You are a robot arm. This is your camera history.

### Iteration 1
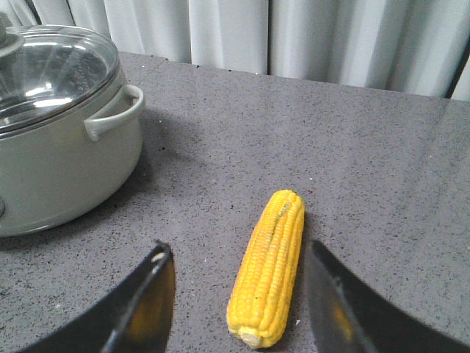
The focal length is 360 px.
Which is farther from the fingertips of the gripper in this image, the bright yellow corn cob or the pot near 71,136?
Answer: The pot.

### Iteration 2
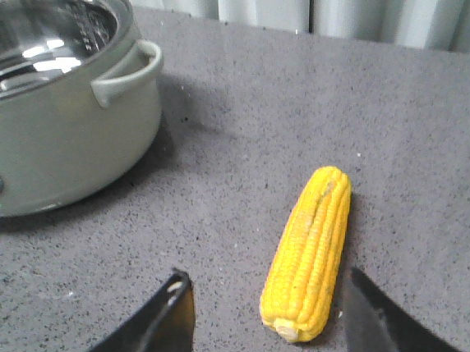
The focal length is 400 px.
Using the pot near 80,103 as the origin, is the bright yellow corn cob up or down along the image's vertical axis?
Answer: Down.
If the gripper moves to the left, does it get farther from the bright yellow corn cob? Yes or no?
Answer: Yes.
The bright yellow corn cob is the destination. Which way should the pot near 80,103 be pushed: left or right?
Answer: Right.

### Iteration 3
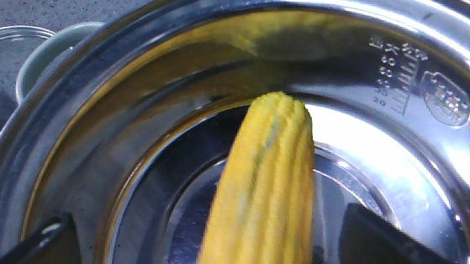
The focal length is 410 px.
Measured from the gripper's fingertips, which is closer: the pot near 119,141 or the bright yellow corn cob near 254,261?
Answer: The bright yellow corn cob.
